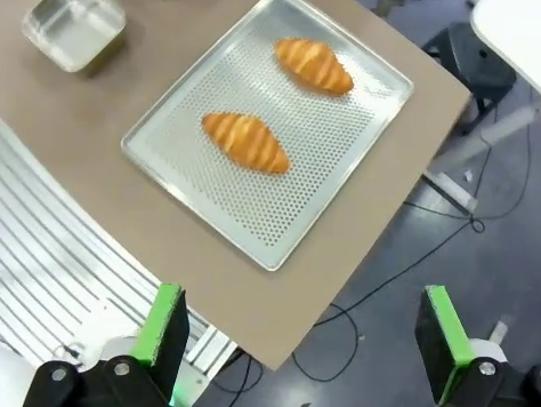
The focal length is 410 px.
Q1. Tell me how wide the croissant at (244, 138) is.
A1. Maybe 69 millimetres.

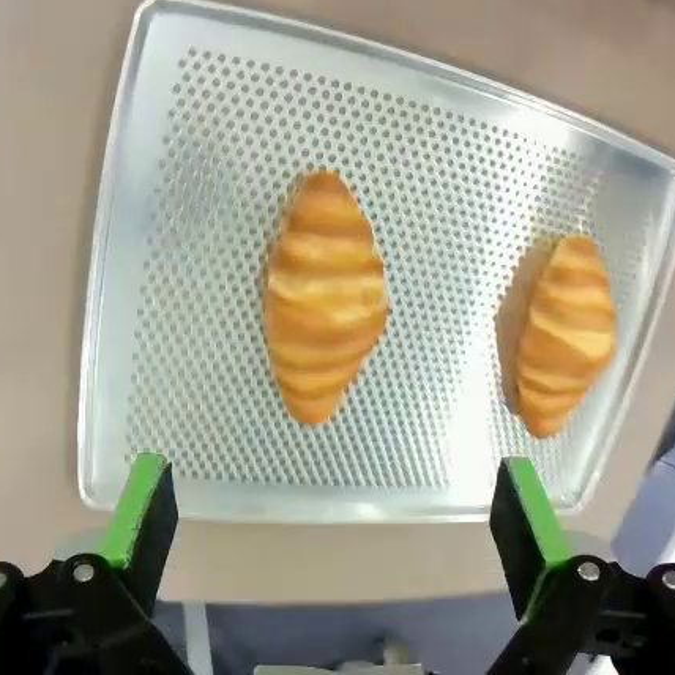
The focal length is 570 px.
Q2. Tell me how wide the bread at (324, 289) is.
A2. Maybe 67 millimetres.

